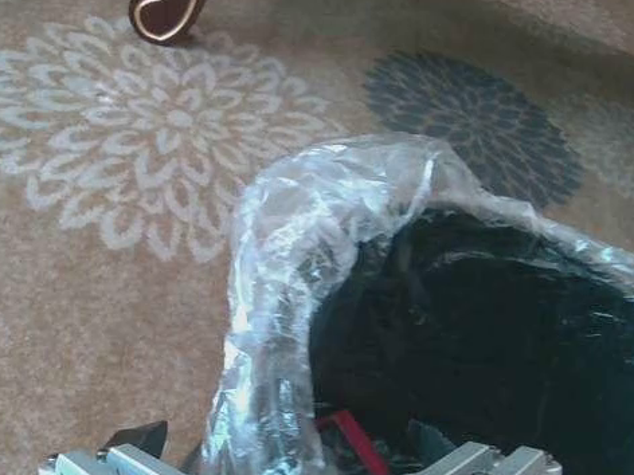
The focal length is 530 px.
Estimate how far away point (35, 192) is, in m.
0.522
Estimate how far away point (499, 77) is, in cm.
95.1
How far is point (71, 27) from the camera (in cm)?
68.5
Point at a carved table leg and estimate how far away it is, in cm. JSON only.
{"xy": [164, 4], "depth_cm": 67.7}
